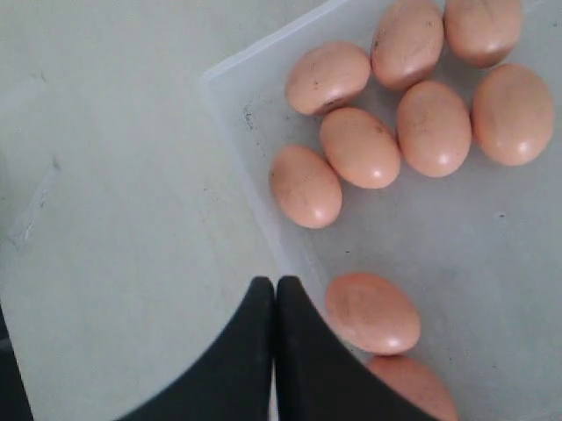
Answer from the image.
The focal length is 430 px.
| estimated depth of the spot at pixel (445,231) | 284 millimetres. |
| the spot at pixel (291,113) z distance from camera | 315 millimetres. |
| the spot at pixel (556,262) z-depth | 266 millimetres. |
| the spot at pixel (127,18) range from camera | 361 millimetres. |
| front-most of the spot at pixel (393,132), the spot at pixel (90,377) | The spot at pixel (393,132). |
